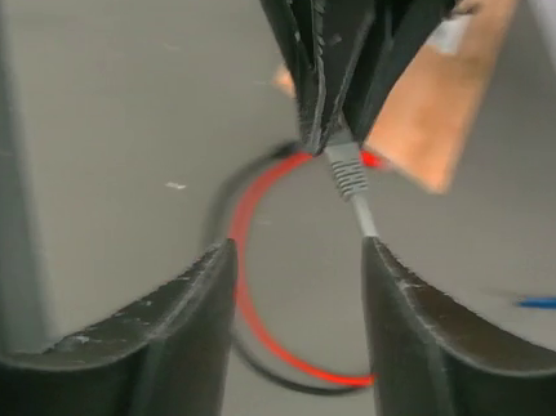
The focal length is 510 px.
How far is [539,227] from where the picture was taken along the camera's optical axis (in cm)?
61.2

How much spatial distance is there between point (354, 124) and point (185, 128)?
315 millimetres

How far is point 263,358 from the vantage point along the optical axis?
46.2cm

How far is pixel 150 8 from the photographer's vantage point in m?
0.50

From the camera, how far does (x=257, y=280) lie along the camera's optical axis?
1.564ft

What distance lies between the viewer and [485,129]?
617 millimetres

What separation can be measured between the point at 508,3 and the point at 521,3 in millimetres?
41

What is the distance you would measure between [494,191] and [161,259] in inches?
15.70

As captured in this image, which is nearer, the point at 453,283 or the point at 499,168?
the point at 453,283

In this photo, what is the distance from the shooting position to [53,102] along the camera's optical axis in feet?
1.49

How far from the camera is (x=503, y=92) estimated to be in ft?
2.11

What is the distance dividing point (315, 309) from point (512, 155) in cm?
33.9

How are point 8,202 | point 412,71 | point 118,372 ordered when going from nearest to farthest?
point 118,372
point 8,202
point 412,71

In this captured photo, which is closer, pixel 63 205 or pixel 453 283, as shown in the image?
pixel 63 205

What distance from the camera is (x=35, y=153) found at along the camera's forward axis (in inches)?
17.27

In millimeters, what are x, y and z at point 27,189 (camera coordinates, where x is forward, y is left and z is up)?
(432, 207, 15)

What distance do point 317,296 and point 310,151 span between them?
0.31 m

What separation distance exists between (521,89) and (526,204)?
0.538ft

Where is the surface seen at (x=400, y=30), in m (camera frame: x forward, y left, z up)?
(0.155, -0.039, 0.056)

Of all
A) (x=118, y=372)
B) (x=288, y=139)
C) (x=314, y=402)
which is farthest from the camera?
(x=288, y=139)

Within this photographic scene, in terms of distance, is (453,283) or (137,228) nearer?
(137,228)

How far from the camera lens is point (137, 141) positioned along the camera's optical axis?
469 millimetres

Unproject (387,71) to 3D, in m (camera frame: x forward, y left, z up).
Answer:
(0.172, -0.038, 0.048)
